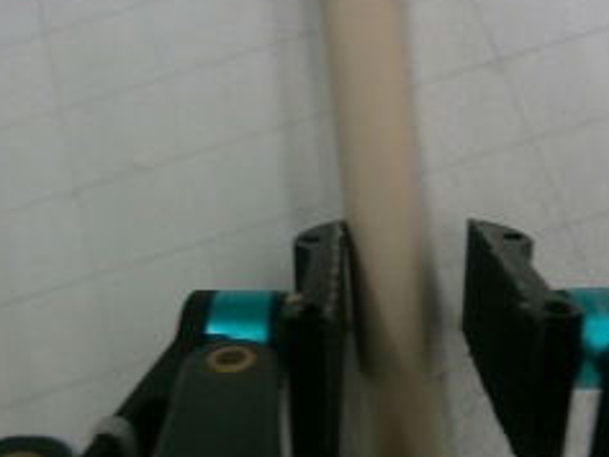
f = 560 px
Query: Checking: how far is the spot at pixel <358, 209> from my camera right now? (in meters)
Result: 0.100
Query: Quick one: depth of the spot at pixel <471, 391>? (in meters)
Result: 0.103
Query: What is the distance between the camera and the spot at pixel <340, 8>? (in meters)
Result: 0.109
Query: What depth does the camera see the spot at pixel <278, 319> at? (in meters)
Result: 0.072
